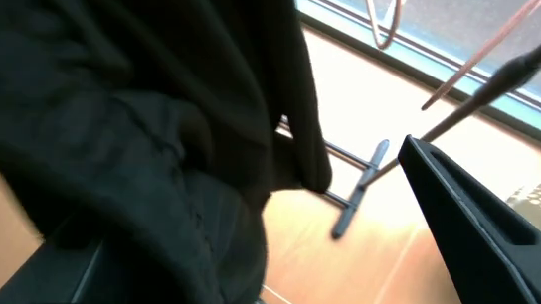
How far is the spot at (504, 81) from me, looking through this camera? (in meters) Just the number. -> 0.390
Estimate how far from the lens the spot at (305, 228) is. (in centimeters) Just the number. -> 111.0
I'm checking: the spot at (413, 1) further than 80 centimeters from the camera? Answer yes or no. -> yes
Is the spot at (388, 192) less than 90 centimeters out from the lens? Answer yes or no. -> no
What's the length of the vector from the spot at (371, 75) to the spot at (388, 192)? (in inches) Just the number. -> 17.8
